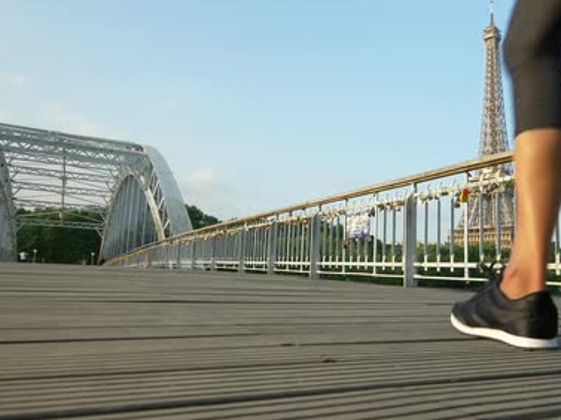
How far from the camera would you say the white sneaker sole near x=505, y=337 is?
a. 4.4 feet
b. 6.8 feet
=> a. 4.4 feet
